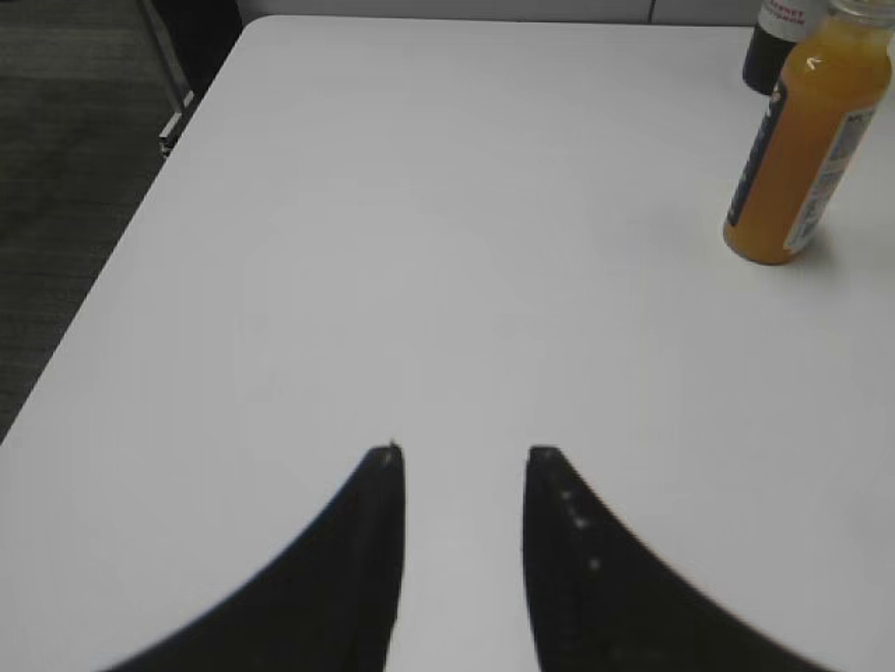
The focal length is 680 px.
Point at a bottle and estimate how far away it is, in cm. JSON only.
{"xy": [836, 73], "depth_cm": 36.4}
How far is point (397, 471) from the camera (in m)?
0.108
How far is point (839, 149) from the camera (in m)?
0.388
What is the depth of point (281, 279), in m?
0.479
